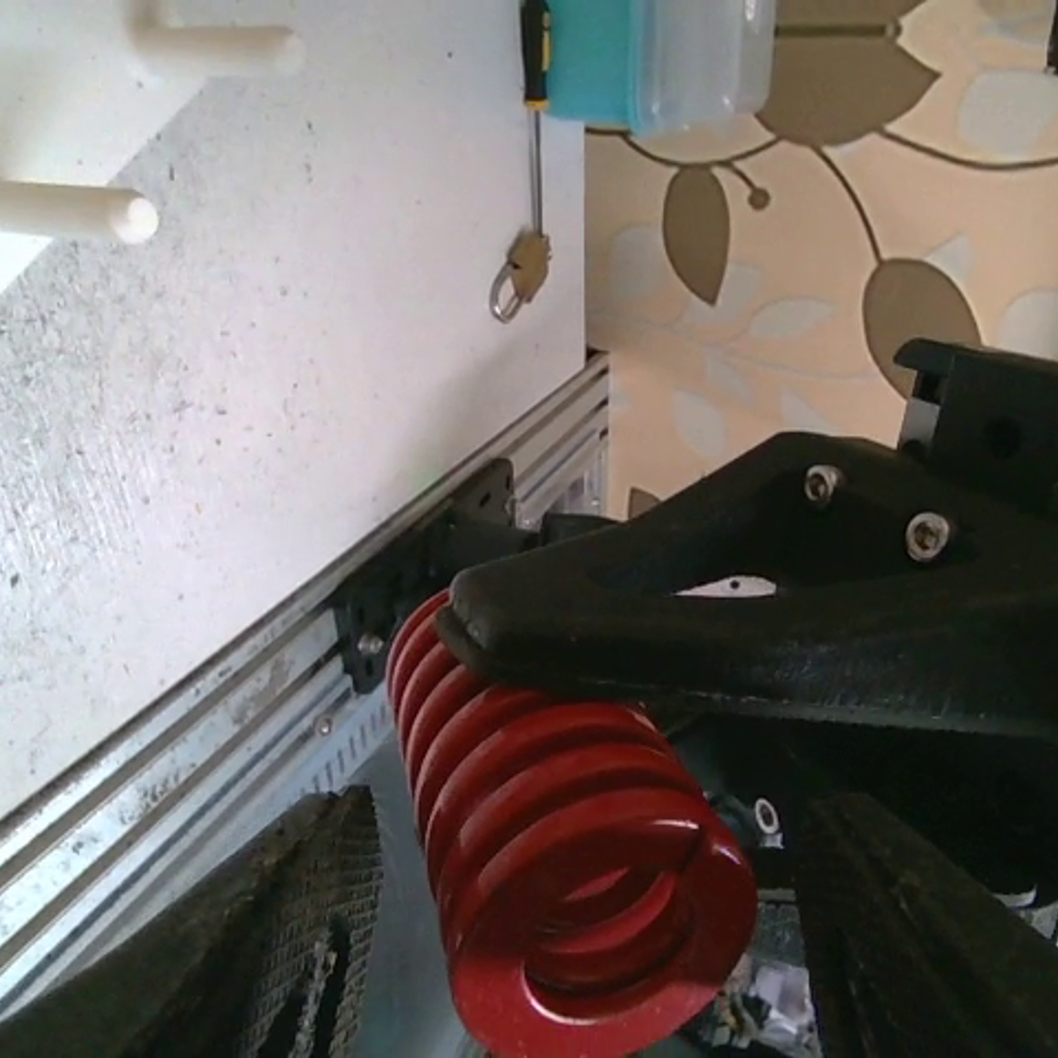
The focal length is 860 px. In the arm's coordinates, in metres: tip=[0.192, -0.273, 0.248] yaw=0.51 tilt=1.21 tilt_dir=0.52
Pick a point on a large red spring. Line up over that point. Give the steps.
Large red spring: at (587, 876)
Spot straight below the gripper: (599, 841)
Gap right in the picture ≈ -0.013 m
Gap up in the picture ≈ 0.008 m, ignoring height (the point only appears below the landing spot because of the viewpoint)
Picture right, in the arm's axes = (cos(yaw), sin(yaw)) = (cos(0.51), sin(0.51)) = (0.873, 0.488)
Picture up, in the arm's axes = (-sin(yaw), cos(yaw)) = (-0.488, 0.873)
Move = gap right × picture right + gap up × picture up = -0.013 × (0.873, 0.488) + 0.008 × (-0.488, 0.873) = (-0.015, 0.001) m
New position = tip + move = (0.192, -0.273) + (-0.015, 0.001) = (0.177, -0.272) m
Length of the move = √((-0.015)² + 0.001²) = 0.015 m
Lined up already (within 0.02 m)? 0.015 < 0.02, so yes
